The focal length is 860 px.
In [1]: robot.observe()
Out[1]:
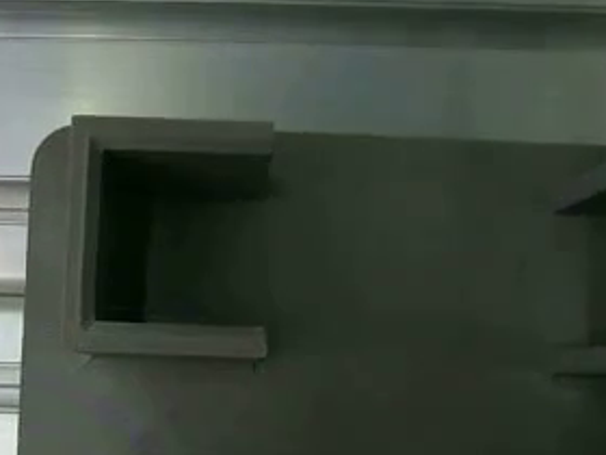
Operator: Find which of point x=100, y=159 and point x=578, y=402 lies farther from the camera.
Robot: point x=578, y=402
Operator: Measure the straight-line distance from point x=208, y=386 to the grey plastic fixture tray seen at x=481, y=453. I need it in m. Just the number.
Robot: 0.057
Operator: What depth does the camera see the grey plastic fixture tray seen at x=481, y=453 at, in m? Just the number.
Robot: 0.175
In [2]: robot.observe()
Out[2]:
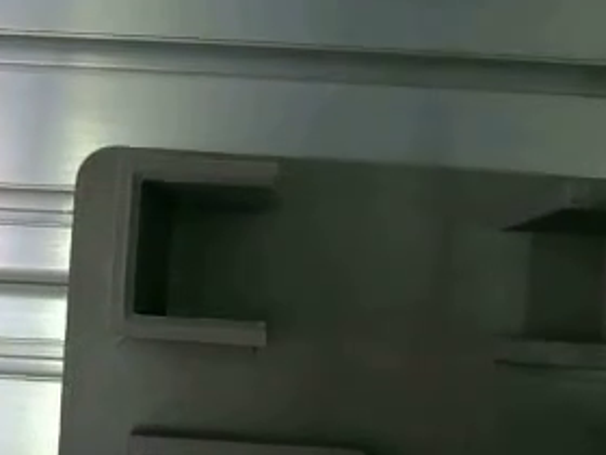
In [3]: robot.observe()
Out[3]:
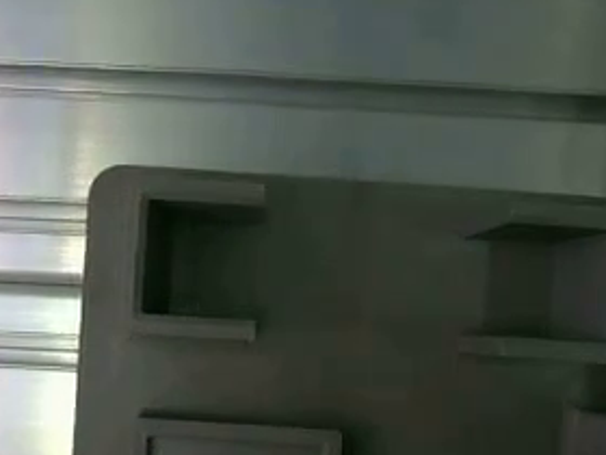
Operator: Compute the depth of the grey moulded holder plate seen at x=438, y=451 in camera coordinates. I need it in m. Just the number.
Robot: 0.248
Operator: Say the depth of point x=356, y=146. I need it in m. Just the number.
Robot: 0.259
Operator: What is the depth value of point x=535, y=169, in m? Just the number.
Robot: 0.264
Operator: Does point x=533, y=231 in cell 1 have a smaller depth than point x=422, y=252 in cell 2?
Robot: Yes.
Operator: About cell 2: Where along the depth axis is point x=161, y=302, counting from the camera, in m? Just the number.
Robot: 0.206
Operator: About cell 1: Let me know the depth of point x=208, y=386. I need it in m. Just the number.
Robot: 0.171
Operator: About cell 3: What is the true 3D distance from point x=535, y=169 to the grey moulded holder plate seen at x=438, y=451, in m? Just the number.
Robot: 0.087
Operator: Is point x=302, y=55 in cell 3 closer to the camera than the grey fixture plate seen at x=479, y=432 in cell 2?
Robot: No.
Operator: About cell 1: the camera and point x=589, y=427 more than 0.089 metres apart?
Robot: Yes.
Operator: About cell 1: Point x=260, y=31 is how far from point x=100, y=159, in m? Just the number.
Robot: 0.065
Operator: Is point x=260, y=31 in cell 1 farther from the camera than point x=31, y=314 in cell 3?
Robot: No.
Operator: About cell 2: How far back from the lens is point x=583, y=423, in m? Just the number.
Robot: 0.222
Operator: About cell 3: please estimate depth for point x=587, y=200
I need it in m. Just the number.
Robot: 0.260
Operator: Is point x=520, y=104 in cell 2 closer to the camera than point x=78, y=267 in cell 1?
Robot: No.
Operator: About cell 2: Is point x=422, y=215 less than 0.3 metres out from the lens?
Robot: Yes.
